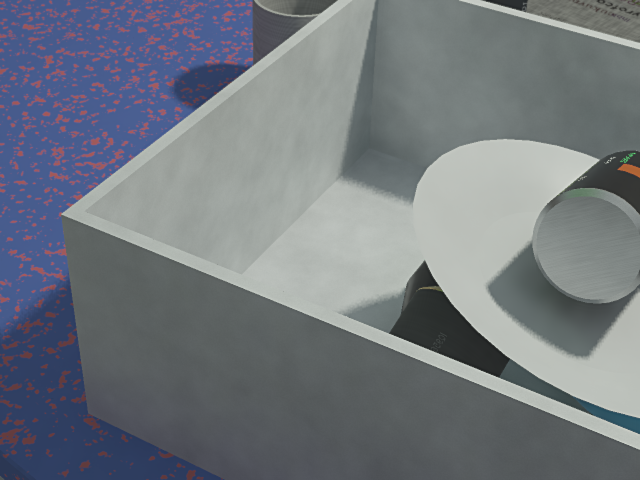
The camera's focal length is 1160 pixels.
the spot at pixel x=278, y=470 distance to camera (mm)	717
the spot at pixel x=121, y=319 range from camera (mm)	717
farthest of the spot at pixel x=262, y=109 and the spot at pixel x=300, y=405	spot at pixel x=262, y=109
